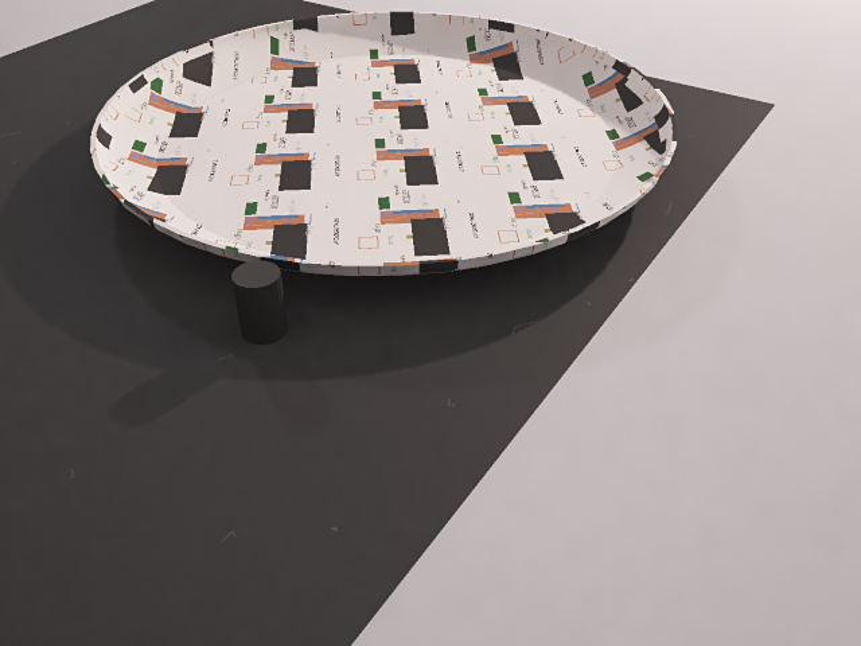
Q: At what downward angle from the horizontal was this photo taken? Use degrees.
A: 38°.
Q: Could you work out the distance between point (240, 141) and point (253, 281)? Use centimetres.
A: 14.4 centimetres.
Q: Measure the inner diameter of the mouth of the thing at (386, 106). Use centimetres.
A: 25.5 centimetres.
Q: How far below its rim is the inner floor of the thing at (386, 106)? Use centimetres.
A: 1.6 centimetres.
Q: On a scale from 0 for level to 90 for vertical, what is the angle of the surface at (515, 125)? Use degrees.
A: 0°.
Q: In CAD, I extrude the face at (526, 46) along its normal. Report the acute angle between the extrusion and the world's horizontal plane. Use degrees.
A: 55°.
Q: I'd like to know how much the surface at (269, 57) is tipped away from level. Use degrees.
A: 26°.
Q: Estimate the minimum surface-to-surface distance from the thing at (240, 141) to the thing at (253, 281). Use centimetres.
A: 0.5 centimetres.
